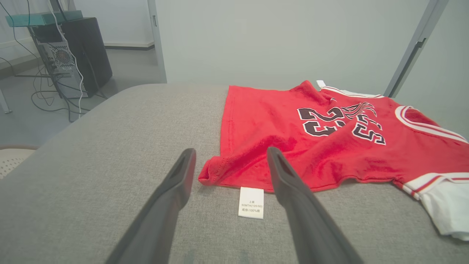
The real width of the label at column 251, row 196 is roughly 2.6 centimeters.
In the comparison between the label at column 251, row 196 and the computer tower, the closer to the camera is the label.
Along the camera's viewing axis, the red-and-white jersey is 25.1 centimeters out.
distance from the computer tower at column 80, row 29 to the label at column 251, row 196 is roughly 115.1 centimeters
